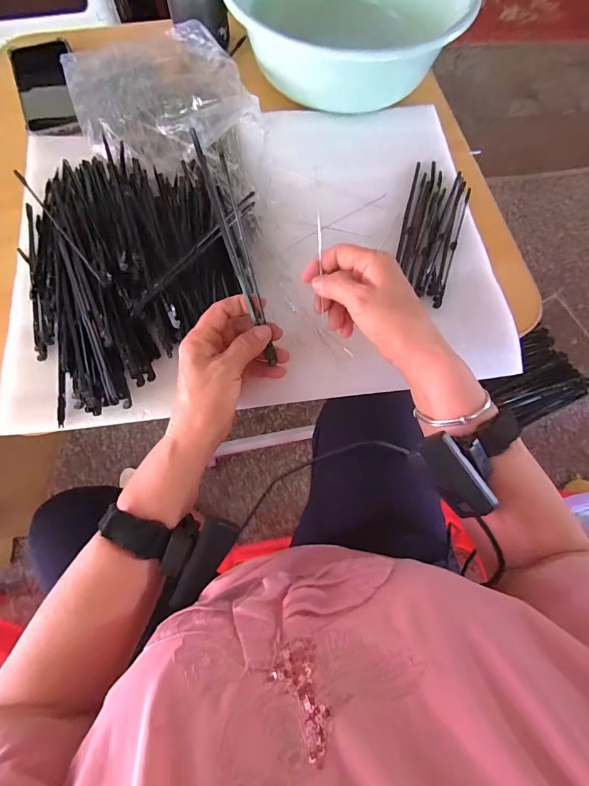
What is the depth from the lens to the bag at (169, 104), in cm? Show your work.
Opposite edges: (71, 101), (257, 101)
Actual size across the line of sight ≈ 22.7 cm
Size in the image = 257 − 71 = 186 px
Focal length ≈ 380 px
Depth = focal length × actual size ÷ size in the image = 380 × 22.7 ÷ 186 = 46.4 cm
